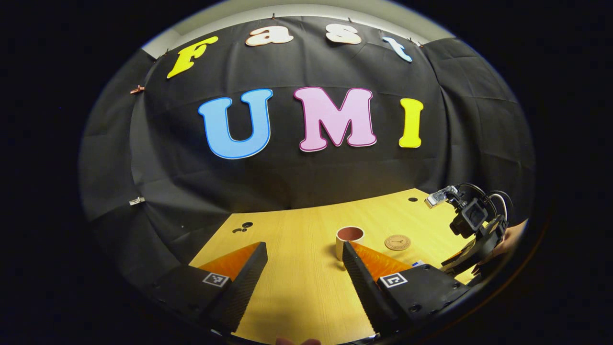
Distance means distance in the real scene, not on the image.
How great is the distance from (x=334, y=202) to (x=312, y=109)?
1.621ft

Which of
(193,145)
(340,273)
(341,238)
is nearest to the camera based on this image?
(340,273)

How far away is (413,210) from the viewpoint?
1.816 feet

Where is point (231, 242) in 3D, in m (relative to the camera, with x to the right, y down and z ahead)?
(-0.282, 0.283, 0.483)

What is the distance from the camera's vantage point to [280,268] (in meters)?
0.365

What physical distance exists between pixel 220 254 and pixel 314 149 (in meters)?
0.586

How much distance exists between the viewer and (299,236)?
0.513 metres

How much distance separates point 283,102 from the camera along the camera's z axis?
0.533 m

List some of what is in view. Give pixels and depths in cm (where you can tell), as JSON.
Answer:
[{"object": "coaster", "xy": [397, 242], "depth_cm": 39.5}, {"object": "desk", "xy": [296, 297]}, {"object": "cup", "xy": [348, 235], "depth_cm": 40.1}]

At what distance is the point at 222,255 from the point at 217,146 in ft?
1.550

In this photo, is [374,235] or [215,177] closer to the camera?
[374,235]

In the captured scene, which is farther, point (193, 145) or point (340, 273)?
point (193, 145)

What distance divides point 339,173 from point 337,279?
0.491m

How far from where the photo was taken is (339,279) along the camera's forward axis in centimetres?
30.5

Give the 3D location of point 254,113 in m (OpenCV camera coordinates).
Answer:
(-0.200, -0.282, 0.526)

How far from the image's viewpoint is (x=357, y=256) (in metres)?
0.110

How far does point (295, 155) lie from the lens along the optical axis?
61.9cm

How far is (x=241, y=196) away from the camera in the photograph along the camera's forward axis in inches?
25.44
